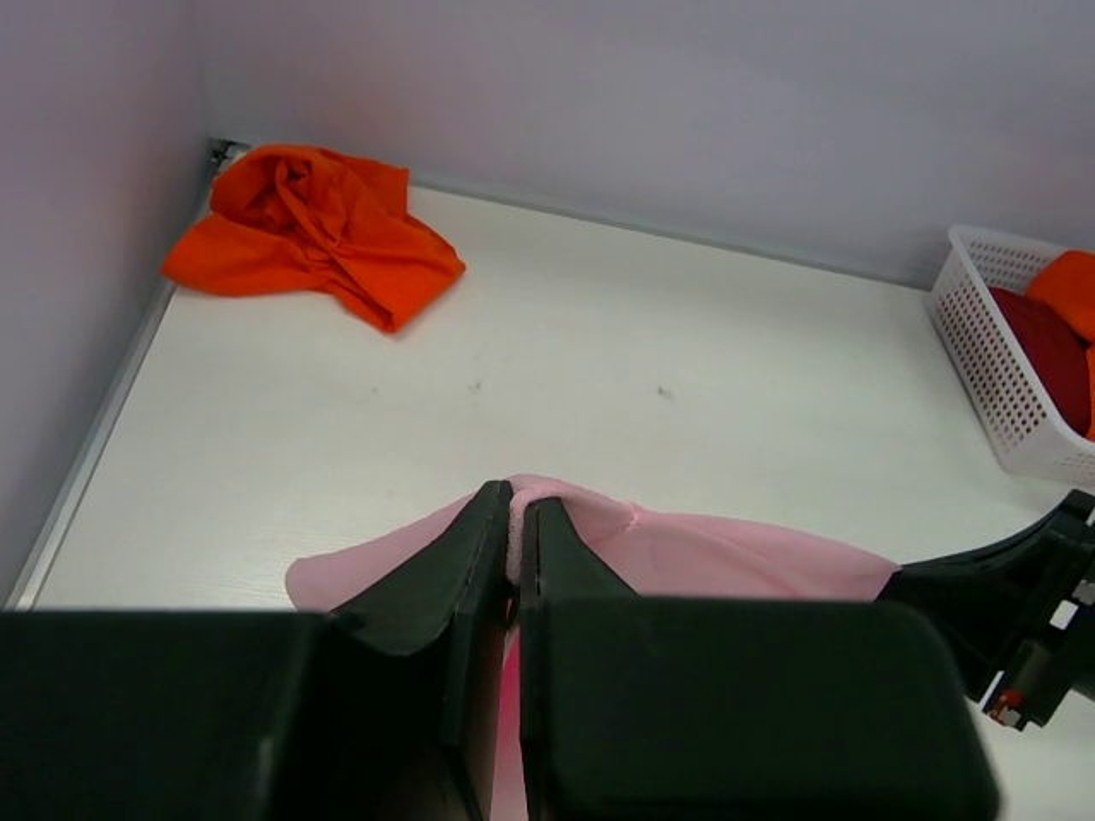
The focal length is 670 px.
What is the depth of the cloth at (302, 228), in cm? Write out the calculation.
True size ≈ 24.5 cm
Edge pixels: (211, 209), (463, 263)
Size in pixels = √((463 − 211)² + (263 − 209)²) = 258 px
Depth = focal length × true size ÷ size in pixels = 670 × 24.5 ÷ 258 = 63.6 cm
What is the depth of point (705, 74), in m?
0.70
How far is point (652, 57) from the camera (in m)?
0.69
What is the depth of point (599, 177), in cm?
80.4
